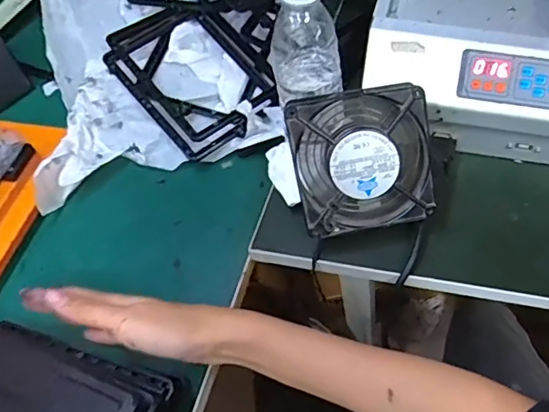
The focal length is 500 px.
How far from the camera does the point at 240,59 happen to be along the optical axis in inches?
23.28

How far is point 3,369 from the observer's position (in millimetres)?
404

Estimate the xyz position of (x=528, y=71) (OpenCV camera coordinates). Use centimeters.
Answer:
(22.4, -12.0, 40.1)

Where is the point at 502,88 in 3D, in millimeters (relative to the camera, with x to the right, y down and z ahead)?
(204, -106, 412)

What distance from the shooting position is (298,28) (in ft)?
1.39

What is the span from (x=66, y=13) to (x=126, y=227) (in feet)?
1.02

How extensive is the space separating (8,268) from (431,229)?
38.7 cm

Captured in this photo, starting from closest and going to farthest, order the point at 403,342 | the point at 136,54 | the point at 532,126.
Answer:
the point at 532,126
the point at 136,54
the point at 403,342

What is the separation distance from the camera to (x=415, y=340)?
45.54 inches

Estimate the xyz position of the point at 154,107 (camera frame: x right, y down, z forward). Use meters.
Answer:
(-0.117, -0.104, 0.572)

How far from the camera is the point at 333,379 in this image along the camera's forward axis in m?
0.36

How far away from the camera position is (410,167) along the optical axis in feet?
1.51

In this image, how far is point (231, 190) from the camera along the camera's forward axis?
54.2 centimetres

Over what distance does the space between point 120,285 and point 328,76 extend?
0.27 metres

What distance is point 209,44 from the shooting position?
0.62 metres

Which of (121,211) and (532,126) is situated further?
(121,211)

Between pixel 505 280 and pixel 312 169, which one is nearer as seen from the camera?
pixel 505 280

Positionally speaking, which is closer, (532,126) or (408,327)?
(532,126)

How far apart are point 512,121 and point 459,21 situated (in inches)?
4.15

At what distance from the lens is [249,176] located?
54.8 centimetres

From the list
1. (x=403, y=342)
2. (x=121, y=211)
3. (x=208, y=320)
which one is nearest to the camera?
(x=208, y=320)

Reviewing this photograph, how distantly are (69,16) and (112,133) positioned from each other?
19.6 centimetres

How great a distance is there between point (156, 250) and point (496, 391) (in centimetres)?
33.4
